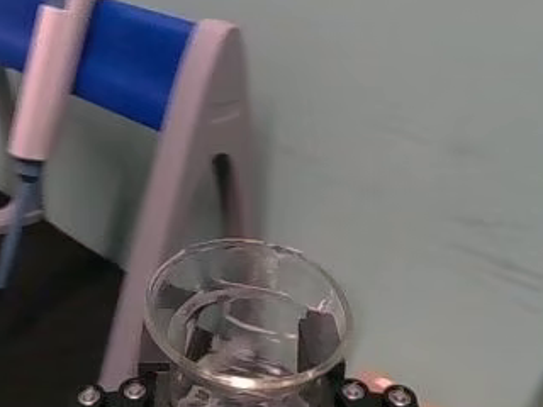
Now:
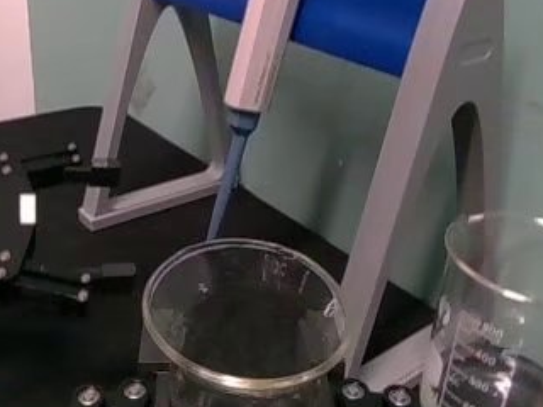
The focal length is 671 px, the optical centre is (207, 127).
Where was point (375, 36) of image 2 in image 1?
[141, 94]
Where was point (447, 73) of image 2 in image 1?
[198, 130]
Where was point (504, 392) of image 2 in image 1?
hidden
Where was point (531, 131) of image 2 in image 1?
[283, 171]
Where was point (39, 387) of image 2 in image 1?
out of view
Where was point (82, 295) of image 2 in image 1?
out of view
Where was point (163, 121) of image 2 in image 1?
out of view
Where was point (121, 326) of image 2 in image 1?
out of view
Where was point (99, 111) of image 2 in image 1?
out of view
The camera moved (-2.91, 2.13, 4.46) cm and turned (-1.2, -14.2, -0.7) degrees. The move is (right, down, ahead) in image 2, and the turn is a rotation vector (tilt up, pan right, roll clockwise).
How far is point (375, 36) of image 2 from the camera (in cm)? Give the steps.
Match in image 1: (141, 94)
Lens distortion: small
With the camera's turn undone = (141, 94) rotated by (1.2, 14.2, 0.7) degrees = (309, 80)
Parallax in x = 309 - 375 = -66 px
Pixels from centre = 309 - 207 = 102 px
Depth = (focal length × move right - pixels from centre × move ahead) / parallax = (671 × (-2.91) - 102 × 4.46) / (-66) = (-1952.61 - 454.92) / (-66) = -2407.53 / (-66) = 36.5 cm
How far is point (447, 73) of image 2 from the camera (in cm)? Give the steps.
Match in image 1: (198, 130)
Lens distortion: small
With the camera's turn undone = (198, 130) rotated by (1.2, 14.2, 0.7) degrees = (367, 117)
Parallax in x = 367 - 447 = -80 px
Pixels from centre = 367 - 207 = 160 px
Depth = (focal length × move right - pixels from centre × move ahead) / parallax = (671 × (-2.91) - 160 × 4.46) / (-80) = (-1952.61 - 713.6) / (-80) = -2666.21 / (-80) = 33.3 cm
